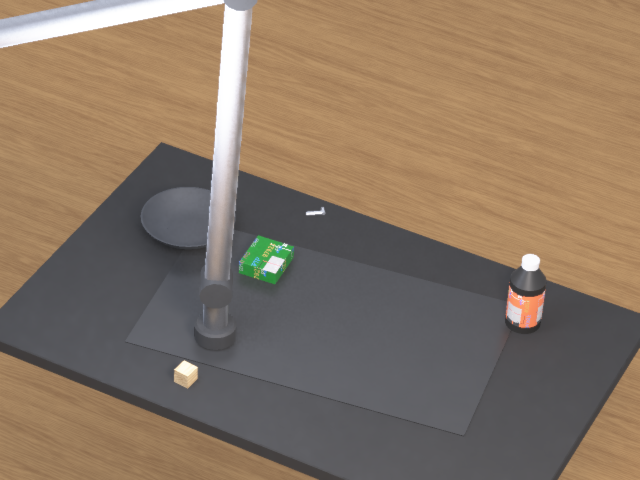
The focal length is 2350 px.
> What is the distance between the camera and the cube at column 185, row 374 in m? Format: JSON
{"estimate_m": 3.94}
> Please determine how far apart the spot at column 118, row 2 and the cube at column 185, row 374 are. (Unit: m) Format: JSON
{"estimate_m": 0.69}
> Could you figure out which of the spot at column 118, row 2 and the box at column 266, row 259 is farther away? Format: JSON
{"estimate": "box at column 266, row 259"}
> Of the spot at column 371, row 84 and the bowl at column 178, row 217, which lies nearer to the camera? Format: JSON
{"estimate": "bowl at column 178, row 217"}
